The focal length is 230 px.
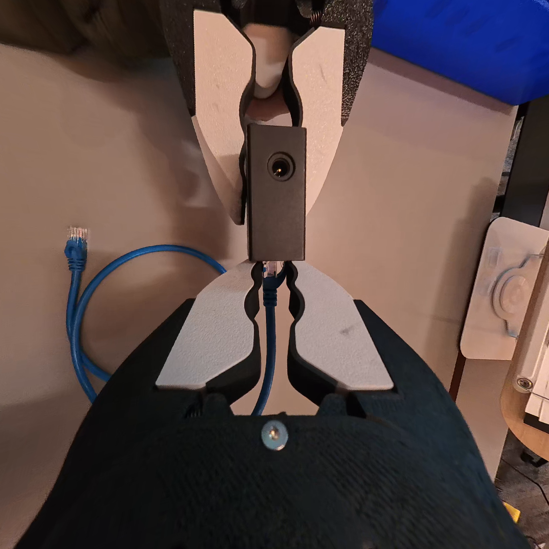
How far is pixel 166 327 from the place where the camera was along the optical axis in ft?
0.267

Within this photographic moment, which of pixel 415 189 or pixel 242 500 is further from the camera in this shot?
pixel 415 189

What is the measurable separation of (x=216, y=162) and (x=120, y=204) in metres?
0.150

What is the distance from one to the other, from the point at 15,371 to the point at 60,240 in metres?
0.126

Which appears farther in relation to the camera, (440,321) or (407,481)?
(440,321)

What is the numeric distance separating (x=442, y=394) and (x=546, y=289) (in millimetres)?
308

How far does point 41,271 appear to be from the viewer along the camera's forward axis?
0.203 metres

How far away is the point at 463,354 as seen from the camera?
0.366 meters

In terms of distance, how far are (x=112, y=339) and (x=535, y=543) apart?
3623 millimetres

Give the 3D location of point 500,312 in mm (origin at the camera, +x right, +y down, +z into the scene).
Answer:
(364, 61, 371)

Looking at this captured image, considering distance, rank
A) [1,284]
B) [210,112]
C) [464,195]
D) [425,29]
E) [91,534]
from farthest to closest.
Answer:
1. [464,195]
2. [425,29]
3. [1,284]
4. [210,112]
5. [91,534]

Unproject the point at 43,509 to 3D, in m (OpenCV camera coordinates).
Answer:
(-0.043, 0.044, 0.043)

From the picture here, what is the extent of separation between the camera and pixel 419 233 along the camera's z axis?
31.6 cm

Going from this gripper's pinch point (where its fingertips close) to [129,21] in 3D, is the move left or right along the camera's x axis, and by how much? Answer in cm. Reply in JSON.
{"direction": "left", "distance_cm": 10.1}

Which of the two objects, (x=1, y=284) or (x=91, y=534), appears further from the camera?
(x=1, y=284)

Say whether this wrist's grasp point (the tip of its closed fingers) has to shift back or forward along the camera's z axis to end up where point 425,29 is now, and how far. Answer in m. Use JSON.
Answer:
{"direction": "forward", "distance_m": 0.087}

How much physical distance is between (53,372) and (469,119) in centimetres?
57.0

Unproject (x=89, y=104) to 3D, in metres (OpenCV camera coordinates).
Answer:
(-0.159, -0.146, 0.198)

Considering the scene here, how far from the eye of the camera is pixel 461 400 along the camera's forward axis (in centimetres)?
38.5

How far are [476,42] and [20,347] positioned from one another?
0.533 meters

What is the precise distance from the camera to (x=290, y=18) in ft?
0.369

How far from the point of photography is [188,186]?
228mm

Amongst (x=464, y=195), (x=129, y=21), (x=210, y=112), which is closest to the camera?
(x=210, y=112)

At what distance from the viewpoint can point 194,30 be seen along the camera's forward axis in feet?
0.334

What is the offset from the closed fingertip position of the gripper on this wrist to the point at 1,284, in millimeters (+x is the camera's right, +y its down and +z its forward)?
(-233, 16, 52)

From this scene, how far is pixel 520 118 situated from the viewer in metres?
0.347

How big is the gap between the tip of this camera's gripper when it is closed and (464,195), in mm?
346
